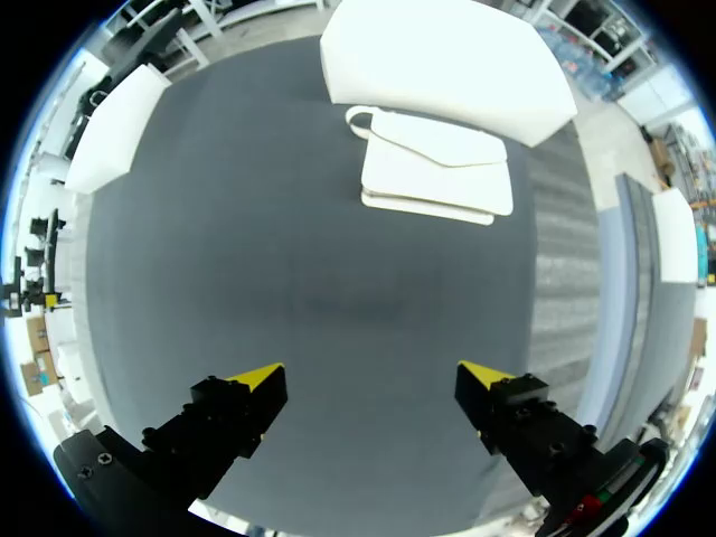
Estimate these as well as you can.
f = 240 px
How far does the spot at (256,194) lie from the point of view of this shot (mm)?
Roughly 323 mm.
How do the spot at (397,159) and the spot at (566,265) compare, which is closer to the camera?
The spot at (397,159).
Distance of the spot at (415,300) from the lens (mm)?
Roughly 323 mm.
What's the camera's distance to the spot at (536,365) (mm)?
Roughly 323 mm.
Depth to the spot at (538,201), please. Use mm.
Roughly 323 mm.
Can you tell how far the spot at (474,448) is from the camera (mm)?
Roughly 323 mm.
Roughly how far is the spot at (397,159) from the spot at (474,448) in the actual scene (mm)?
Roughly 488 mm.
